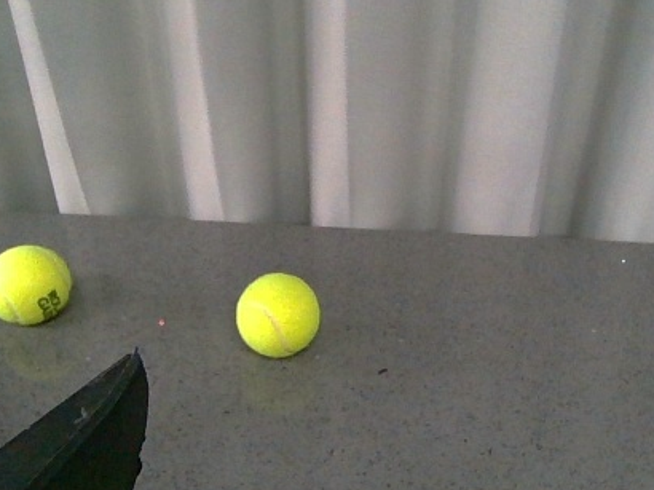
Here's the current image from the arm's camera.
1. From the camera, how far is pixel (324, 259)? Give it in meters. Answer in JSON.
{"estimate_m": 0.66}
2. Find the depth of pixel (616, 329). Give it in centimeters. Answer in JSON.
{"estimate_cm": 56}
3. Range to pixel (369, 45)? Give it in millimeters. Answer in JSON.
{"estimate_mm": 603}
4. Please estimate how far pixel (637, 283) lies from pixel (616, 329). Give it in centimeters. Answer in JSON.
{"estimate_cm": 9}
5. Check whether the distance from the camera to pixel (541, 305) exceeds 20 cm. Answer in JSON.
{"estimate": true}
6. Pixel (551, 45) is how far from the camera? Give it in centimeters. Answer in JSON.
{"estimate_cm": 58}
